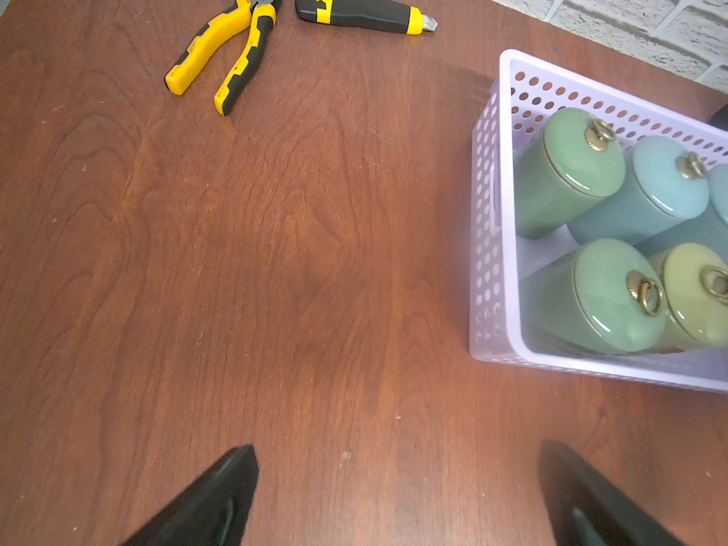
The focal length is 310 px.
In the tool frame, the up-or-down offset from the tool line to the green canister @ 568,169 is 5 centimetres up.
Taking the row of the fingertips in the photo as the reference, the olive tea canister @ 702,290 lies above it.
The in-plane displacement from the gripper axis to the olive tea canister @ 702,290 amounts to 23 centimetres right and 2 centimetres down.
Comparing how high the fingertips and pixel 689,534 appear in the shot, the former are higher.
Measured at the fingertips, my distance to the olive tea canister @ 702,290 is 27 centimetres.
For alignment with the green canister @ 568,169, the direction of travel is right.
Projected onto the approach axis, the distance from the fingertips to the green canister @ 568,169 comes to 19 centimetres.
